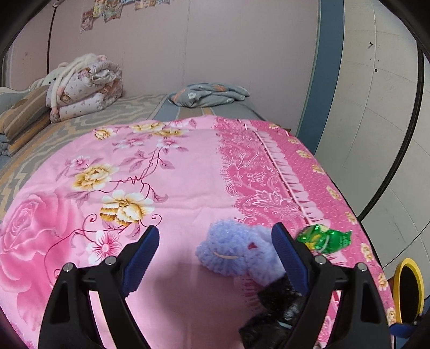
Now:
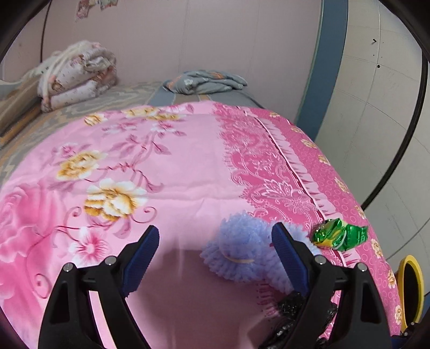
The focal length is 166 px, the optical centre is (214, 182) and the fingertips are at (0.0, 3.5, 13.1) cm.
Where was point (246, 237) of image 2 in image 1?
[228, 238]
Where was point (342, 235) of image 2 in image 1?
[324, 239]
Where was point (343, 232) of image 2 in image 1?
[324, 237]
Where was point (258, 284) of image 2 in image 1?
[244, 279]
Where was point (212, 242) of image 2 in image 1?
[205, 241]
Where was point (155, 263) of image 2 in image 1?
[156, 264]
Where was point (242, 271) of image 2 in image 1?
[228, 266]
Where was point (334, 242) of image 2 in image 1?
[316, 245]
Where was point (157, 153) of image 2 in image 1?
[163, 167]
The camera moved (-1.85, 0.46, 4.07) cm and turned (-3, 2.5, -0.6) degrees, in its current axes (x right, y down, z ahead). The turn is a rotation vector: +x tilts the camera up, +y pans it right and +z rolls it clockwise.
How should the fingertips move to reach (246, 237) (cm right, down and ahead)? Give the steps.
In image 1: (228, 238)
Lens distortion: small
Corrected for the turn = (228, 238) rotated by (3, -2.5, 0.6) degrees = (220, 228)
Parallax in x = 220 - 246 = -26 px
Pixels from centre = 220 - 214 = 6 px
Depth = (focal length * move right - pixels from centre * move ahead) / parallax = (166 * (-1.85) - 6 * 4.07) / (-26) = (-307.1 - 24.42) / (-26) = -331.52 / (-26) = 12.8 cm
Right of the camera ≈ 2.5 cm
Down from the camera ≈ 4.5 cm
Offset = (right, down, depth) - fingertips = (2.5, 4.5, 12.8) - (0.0, 3.5, 13.1) = (2.5, 1.0, -0.3) cm
Between the fingers? maybe
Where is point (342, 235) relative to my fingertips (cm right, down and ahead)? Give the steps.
In image 1: (324, 239)
Lens distortion: too large to triangulate
Estimated depth ≈ 16.0 cm
Right of the camera ≈ 16.7 cm
Down from the camera ≈ 6.9 cm
Offset = (right, down, depth) - fingertips = (16.7, 6.9, 16.0) - (0.0, 3.5, 13.1) = (16.7, 3.4, 2.9) cm
Between the fingers? no
